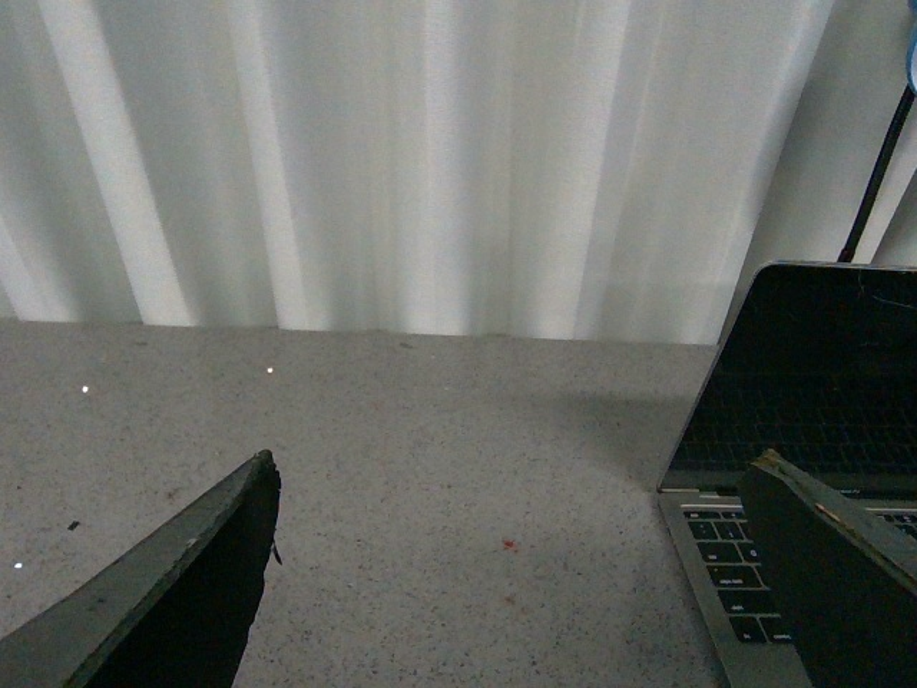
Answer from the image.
(1) Is the laptop at [804, 416] further left than the gripper is? Format: JSON
Solution: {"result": false}
